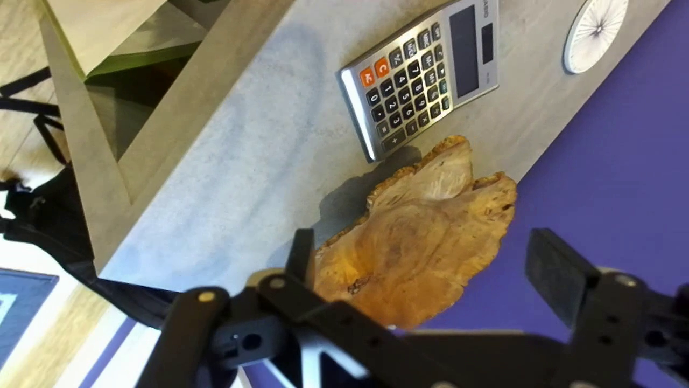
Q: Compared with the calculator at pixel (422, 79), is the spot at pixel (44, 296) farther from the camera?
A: yes
